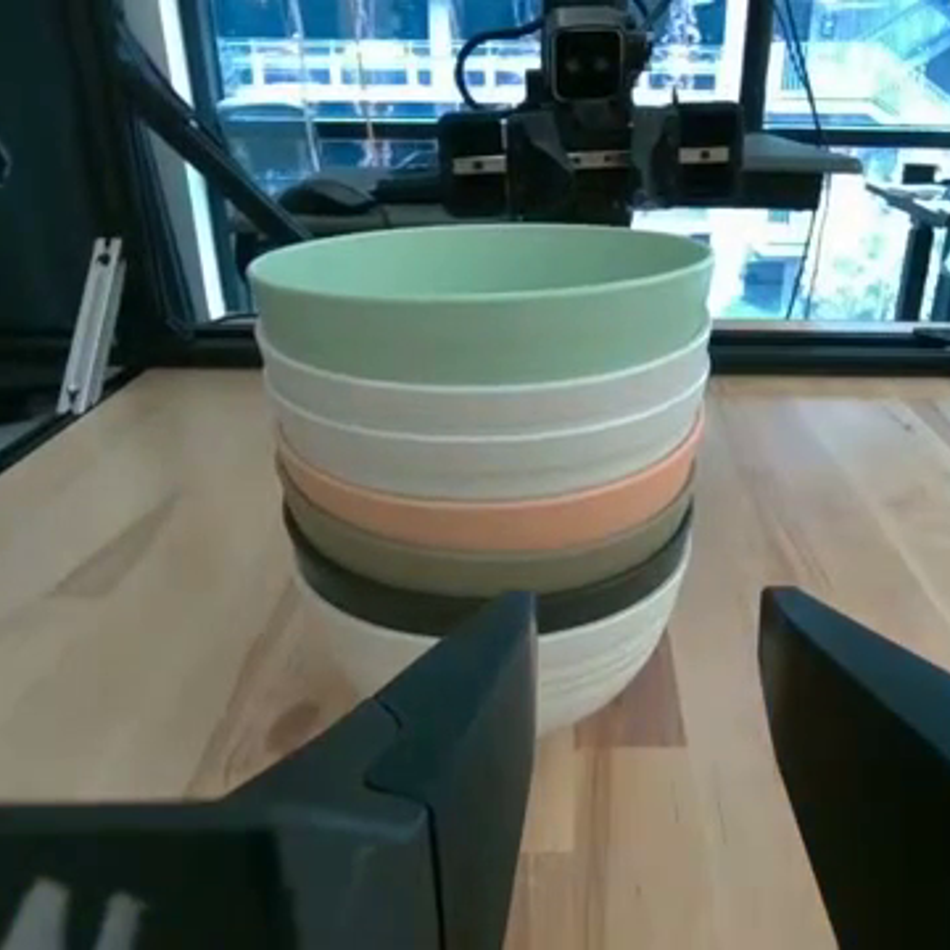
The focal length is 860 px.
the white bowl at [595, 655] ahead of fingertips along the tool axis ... 14.6 centimeters.
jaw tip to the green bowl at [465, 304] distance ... 12.8 centimeters.
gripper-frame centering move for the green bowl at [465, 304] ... Left 3.9 centimeters / up 2.1 centimeters.
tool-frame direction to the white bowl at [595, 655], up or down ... Down.
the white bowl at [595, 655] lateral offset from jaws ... Left 0.5 centimeters.
